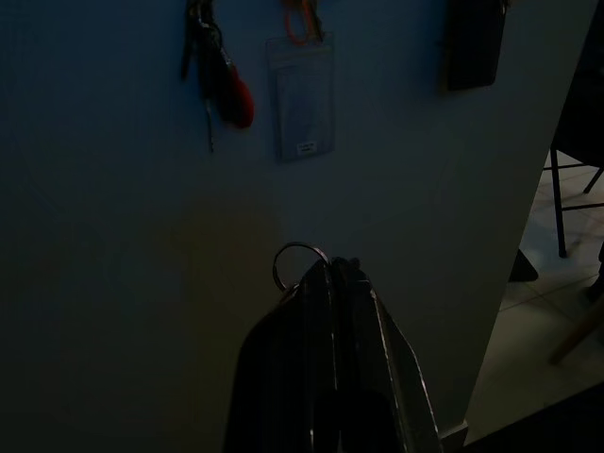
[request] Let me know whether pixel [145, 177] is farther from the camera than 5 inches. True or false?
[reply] true
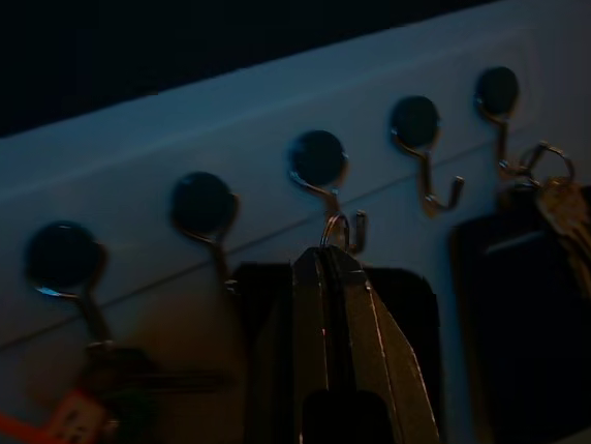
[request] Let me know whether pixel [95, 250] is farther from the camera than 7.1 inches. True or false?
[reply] false
